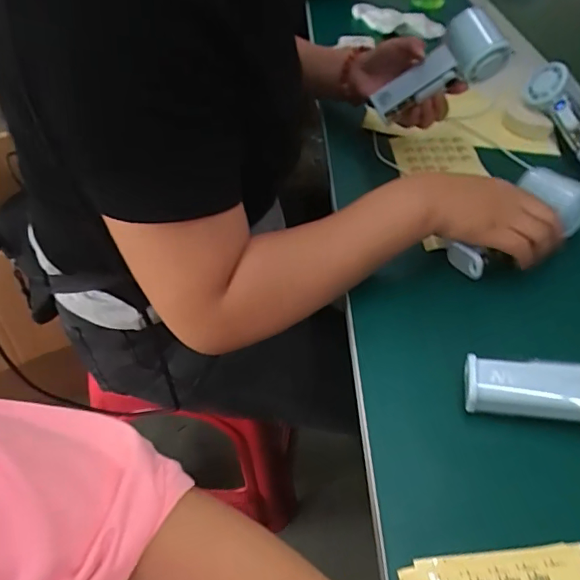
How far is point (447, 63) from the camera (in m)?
0.522
